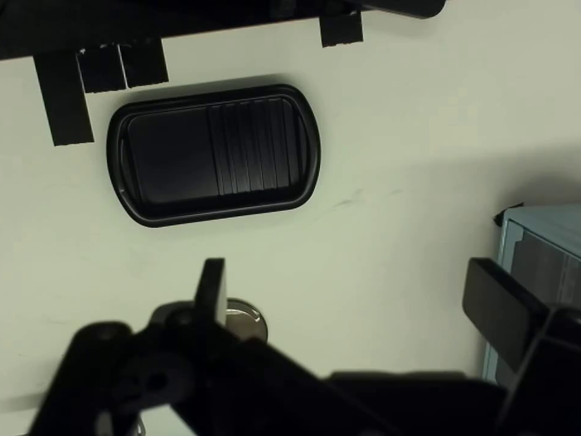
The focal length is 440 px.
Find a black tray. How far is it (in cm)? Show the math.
Position in the image: (213, 153)
Opposite edges: (109, 169), (318, 142)
Apparent span = sqrt((318 - 109)^2 + (169 - 142)^2) = 211 px
Actual span ≈ 25.6 cm
Depth = focal length * actual span / apparent span = 440 * 25.6 / 211 = 53.4 cm
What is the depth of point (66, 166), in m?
0.558
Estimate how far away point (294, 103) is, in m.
0.528
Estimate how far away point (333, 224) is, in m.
0.600
